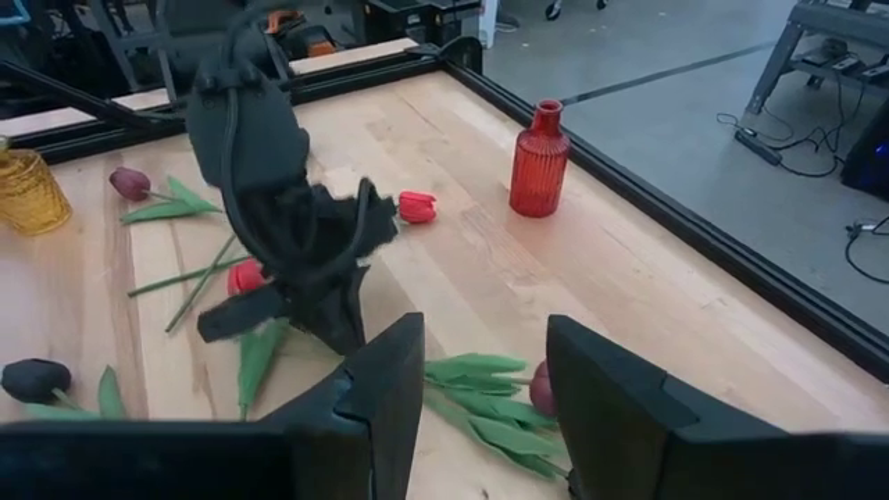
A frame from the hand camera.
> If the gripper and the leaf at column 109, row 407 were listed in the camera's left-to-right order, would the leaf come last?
no
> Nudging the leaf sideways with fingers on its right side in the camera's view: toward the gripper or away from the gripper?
away from the gripper
